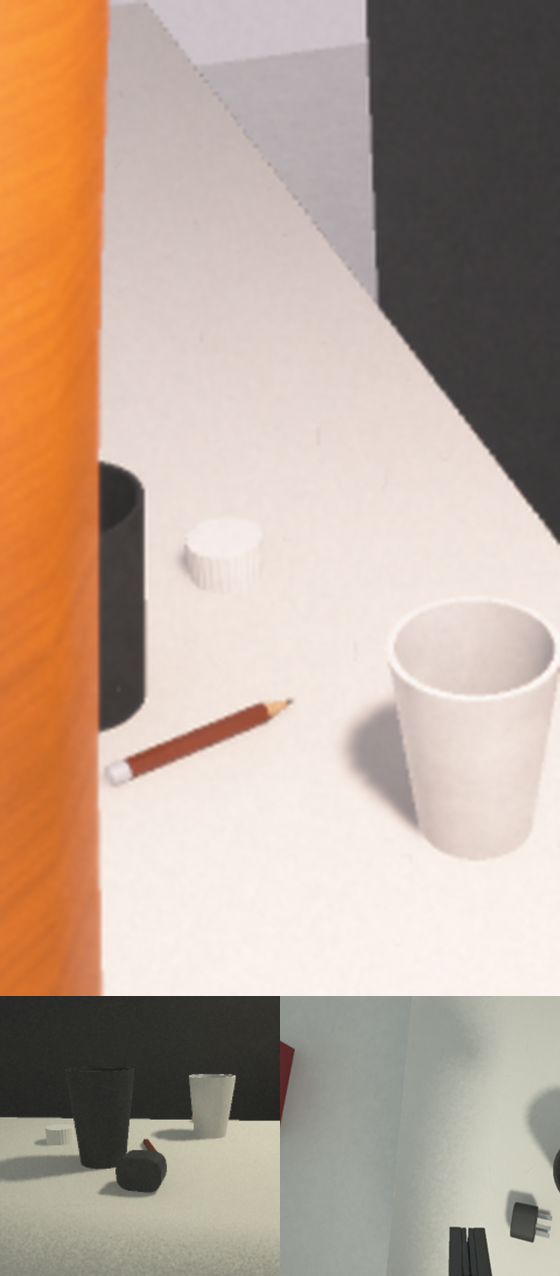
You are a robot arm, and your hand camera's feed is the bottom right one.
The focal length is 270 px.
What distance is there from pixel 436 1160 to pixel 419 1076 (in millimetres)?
159

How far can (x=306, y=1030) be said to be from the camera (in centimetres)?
225.2

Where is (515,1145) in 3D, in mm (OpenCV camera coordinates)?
(141, 14, 378)

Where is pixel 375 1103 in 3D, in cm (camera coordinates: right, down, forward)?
(-28.7, -21.6, 175.7)

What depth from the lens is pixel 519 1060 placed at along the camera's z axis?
1.324 ft

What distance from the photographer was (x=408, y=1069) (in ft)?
1.63

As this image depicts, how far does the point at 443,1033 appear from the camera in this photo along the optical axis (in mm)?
479

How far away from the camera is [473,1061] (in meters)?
0.44

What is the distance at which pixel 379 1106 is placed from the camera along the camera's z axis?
1.73 meters

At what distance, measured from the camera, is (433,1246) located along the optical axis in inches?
15.83

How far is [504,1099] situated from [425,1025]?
0.718ft

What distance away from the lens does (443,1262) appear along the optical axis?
0.39 m

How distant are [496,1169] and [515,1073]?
0.501 feet

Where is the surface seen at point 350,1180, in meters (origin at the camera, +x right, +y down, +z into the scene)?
(-0.433, 0.281, 1.708)

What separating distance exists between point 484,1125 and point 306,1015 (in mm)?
2377

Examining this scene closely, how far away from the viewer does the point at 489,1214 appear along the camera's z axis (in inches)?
14.73
